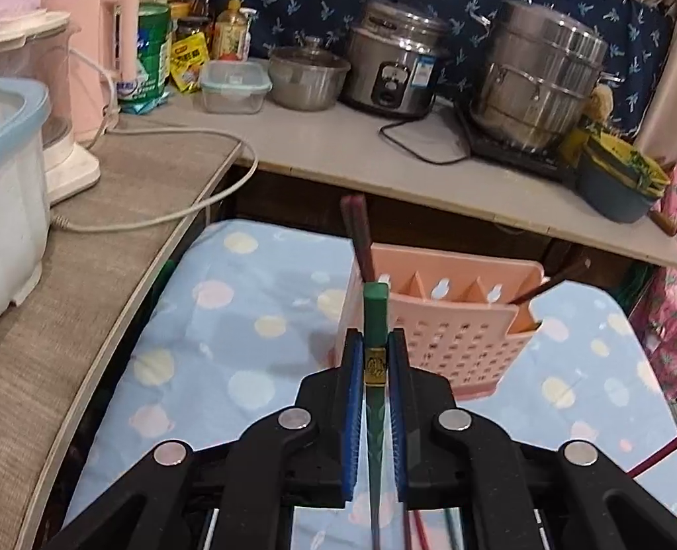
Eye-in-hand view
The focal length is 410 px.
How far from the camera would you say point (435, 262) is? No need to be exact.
366 mm.
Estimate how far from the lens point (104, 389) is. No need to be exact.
366 mm.
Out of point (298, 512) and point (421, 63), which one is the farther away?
Point (421, 63).
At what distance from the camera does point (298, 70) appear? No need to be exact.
765 mm.
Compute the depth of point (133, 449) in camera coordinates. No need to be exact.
309 mm.
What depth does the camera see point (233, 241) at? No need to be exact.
549 mm.
